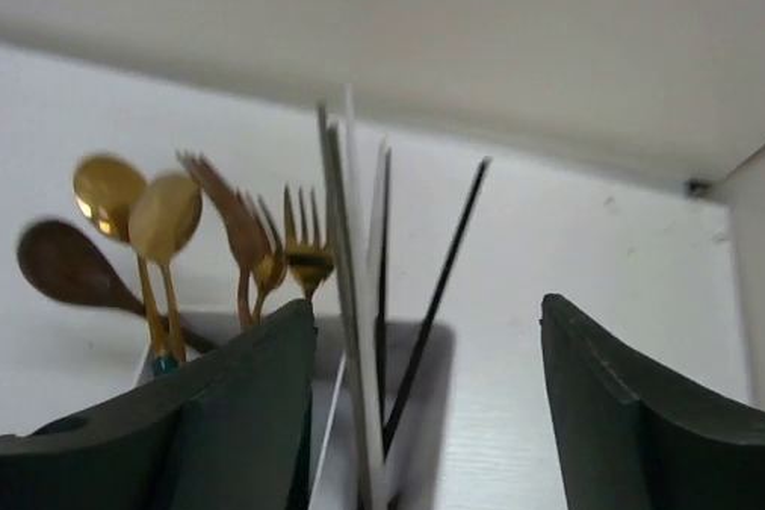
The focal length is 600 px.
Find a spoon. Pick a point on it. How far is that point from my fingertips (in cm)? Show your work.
Where the fingertips would meet: at (428, 310), depth ≈ 14.9 cm
Spoon: at (61, 262), depth ≈ 25.2 cm
Ahead = object depth − fingertip depth = 25.2 − 14.9 = 10.3 cm
Right of the fingertips ≈ -16.0 cm
Down from the fingertips ≈ -0.7 cm
Straight-line distance = √(ahead² + right² + down²) = √(10.3² + (-16.0)² + (-0.7)²) = 19.0 cm
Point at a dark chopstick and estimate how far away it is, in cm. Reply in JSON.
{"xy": [390, 426], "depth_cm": 29.2}
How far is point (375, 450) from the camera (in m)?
0.271
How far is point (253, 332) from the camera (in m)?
0.119
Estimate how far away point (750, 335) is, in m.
0.461
